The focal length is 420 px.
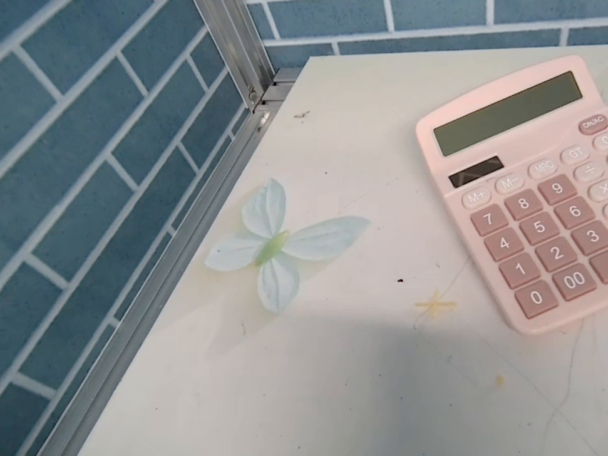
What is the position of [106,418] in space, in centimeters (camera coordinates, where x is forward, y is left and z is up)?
(26.4, 11.0, -10.4)

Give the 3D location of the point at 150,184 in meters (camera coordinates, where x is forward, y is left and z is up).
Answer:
(0.396, 0.125, 0.033)

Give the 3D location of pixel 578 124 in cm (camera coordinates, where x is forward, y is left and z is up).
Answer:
(23.3, -16.8, 5.9)

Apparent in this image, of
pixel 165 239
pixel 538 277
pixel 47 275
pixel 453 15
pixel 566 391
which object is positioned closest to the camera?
pixel 566 391

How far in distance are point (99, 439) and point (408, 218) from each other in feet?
0.71

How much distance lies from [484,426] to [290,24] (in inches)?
15.51

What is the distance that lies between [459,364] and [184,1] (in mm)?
377

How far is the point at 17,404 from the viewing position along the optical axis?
1.023ft

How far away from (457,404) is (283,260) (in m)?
0.14

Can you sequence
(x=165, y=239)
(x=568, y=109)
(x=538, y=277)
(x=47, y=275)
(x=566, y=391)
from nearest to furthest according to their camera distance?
1. (x=566, y=391)
2. (x=538, y=277)
3. (x=568, y=109)
4. (x=47, y=275)
5. (x=165, y=239)

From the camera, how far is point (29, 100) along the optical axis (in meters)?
0.32

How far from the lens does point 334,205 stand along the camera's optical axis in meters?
0.30

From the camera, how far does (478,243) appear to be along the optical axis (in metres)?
0.22

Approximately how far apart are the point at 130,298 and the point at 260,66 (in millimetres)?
254

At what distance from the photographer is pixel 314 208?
1.010ft

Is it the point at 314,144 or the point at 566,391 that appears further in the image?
the point at 314,144

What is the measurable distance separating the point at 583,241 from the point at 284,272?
0.587ft

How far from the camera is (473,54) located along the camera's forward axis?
355mm

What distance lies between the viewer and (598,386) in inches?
6.69

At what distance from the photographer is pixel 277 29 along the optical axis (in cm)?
45.5

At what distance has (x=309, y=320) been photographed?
0.828ft

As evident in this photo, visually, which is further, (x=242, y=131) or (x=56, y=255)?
(x=242, y=131)

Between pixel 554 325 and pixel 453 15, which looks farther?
pixel 453 15
